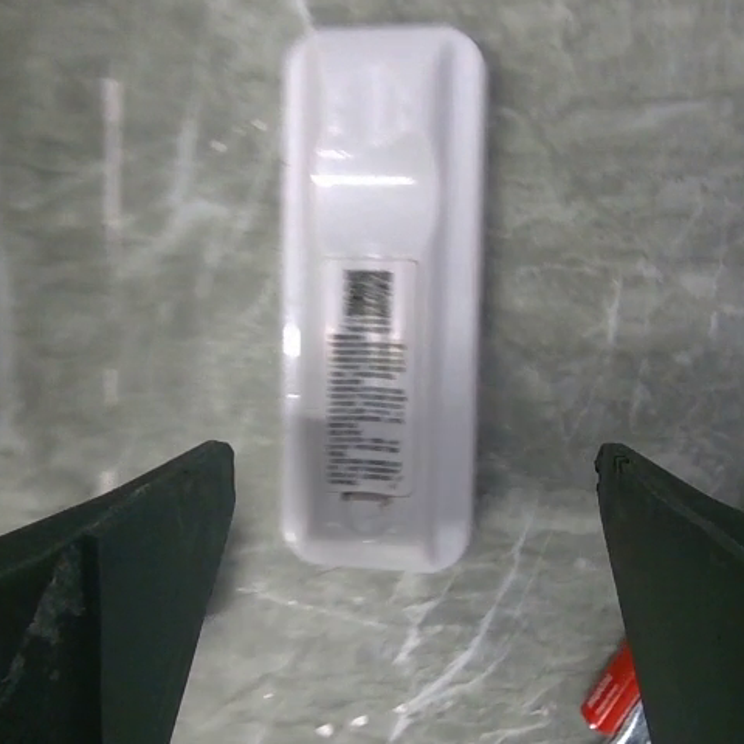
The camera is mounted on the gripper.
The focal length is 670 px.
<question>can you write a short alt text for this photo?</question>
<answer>a white plastic device with a printed label on a scratched grey surface, seen between two gripper fingers.</answer>
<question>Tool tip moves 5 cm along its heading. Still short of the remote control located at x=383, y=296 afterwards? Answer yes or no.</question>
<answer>no</answer>
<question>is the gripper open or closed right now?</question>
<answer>it's open</answer>
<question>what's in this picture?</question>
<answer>a white plastic device with a printed label lies on a scuffed grey surface between two dark gripper fingers, with part of a red and silver object at the lower right.</answer>
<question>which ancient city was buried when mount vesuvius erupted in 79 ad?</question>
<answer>pompeii was buried by the eruption, along with nearby towns like herculaneum.</answer>
